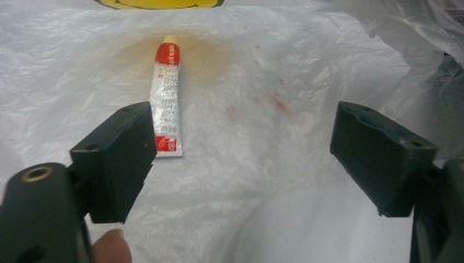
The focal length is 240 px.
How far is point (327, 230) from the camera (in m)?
0.15
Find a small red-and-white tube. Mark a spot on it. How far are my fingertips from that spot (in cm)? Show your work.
Where the fingertips would meet: at (242, 121), depth ≈ 10.8 cm
Small red-and-white tube: at (166, 99), depth ≈ 19.6 cm
Ahead = object depth - fingertip depth = 19.6 - 10.8 = 8.8 cm
Right of the fingertips ≈ -5.9 cm
Down from the fingertips ≈ -2.2 cm
Total distance = √(ahead² + right² + down²) = √(8.8² + (-5.9)² + (-2.2)²) = 10.8 cm
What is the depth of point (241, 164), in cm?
17.7
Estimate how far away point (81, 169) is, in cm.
6.9
